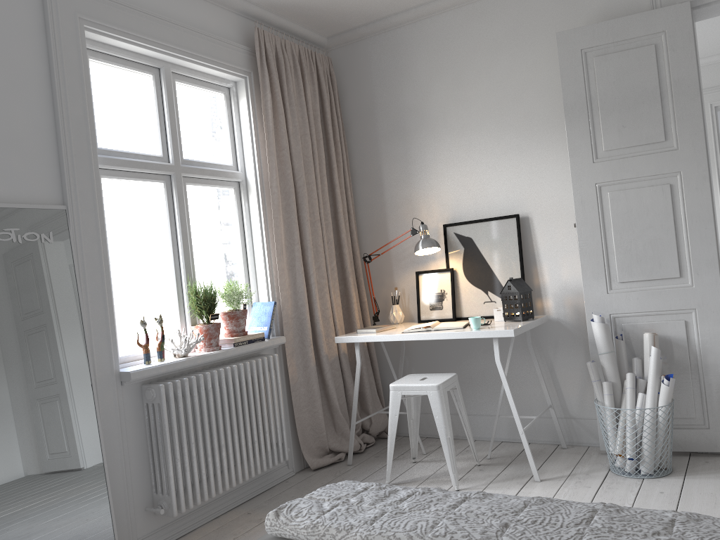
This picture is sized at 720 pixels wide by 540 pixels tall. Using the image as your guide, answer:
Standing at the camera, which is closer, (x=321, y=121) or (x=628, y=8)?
(x=628, y=8)

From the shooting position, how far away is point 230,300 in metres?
3.36

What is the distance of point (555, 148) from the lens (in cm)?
364

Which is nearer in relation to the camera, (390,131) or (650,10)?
(650,10)

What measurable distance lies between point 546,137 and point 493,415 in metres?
1.73

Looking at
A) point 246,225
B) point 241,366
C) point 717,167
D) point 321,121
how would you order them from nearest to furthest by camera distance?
point 241,366, point 246,225, point 321,121, point 717,167

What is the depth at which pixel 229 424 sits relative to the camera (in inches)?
123

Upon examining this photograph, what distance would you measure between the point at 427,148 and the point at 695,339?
6.30 ft

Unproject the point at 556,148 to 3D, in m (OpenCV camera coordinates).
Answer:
(1.15, -0.70, 3.64)

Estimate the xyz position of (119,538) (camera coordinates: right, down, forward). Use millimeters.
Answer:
(-1028, 1157, 2661)

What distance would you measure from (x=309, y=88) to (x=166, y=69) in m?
1.05

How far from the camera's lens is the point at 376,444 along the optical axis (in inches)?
163

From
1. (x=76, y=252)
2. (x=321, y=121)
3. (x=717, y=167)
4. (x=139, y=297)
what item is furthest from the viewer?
(x=717, y=167)

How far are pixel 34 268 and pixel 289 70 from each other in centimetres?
205

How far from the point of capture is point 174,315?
127 inches

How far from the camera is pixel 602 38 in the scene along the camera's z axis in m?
3.36

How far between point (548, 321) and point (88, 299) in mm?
2519

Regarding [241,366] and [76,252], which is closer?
[76,252]

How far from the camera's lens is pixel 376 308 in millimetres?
4115

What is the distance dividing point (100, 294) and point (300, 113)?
5.92 ft

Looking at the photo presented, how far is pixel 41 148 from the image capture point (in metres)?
2.55

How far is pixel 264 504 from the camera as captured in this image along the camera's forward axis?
3230mm

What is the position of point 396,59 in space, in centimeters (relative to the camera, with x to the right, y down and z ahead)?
(24, -139, 415)
